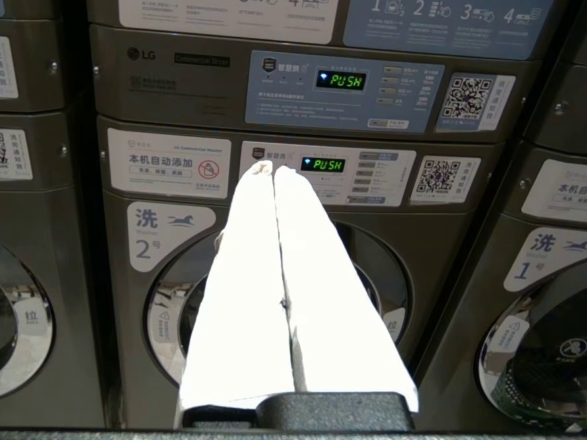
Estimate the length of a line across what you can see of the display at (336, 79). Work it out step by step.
Physical size ≈ 6.8 cm
Endpoints: (317, 78), (365, 82)
Apparent size = √((365 - 317)² + (82 - 78)²) = 48 px
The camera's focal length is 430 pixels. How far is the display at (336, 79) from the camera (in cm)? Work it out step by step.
Depth = focal length × physical size / apparent size = 430 × 6.8 / 48 = 60.9 cm
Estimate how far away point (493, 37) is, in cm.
57.9
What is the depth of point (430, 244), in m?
0.775
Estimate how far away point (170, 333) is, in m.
0.856
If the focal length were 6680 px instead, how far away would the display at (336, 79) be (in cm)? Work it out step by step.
Depth = focal length × physical size / apparent size = 6680 × 6.8 / 48 = 946.3 cm
